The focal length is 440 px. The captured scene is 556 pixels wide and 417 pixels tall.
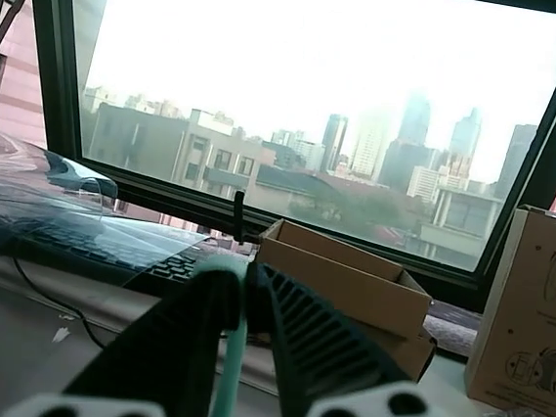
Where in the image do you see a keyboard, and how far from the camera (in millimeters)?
(106, 244), 429 millimeters

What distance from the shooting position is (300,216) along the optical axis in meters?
0.681

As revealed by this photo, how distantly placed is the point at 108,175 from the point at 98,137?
0.208 ft

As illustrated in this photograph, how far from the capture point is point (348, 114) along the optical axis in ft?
2.018

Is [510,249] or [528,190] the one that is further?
[528,190]

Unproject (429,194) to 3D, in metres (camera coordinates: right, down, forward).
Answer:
(0.212, -0.020, 0.626)

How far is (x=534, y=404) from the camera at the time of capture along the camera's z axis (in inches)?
14.36

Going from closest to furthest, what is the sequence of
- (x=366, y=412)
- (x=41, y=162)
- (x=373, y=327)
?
(x=366, y=412) < (x=373, y=327) < (x=41, y=162)

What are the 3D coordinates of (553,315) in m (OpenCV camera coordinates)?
(0.216, 0.084, 0.355)

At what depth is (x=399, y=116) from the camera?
601 millimetres

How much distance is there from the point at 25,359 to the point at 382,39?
523 millimetres

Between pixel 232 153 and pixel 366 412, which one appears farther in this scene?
pixel 232 153

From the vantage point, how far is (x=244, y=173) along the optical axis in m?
0.679

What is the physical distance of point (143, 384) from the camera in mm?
85

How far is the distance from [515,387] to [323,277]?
0.183 meters

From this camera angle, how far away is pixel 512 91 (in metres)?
0.558

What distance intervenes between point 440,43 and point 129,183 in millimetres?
498

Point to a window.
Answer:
[350,93]

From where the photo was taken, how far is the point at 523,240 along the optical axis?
14.24 inches
